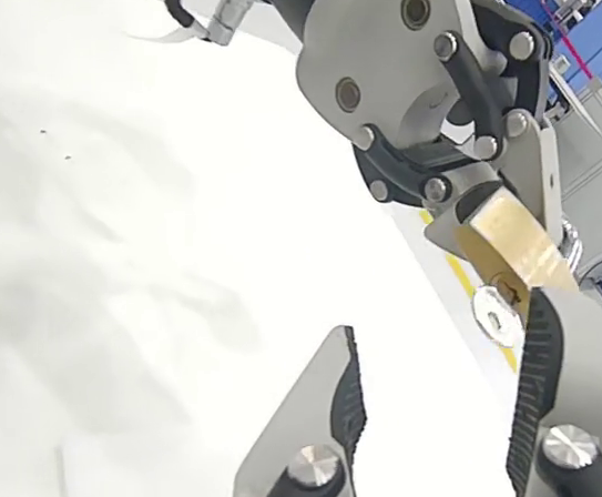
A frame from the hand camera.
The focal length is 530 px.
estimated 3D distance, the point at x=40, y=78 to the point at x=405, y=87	35.5 centimeters
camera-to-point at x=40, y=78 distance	45.1 centimeters
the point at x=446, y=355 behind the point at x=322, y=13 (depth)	33.2 centimeters
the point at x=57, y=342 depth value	32.5 centimeters
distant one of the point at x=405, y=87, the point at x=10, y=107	The point at x=10, y=107
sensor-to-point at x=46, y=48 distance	47.3 centimeters
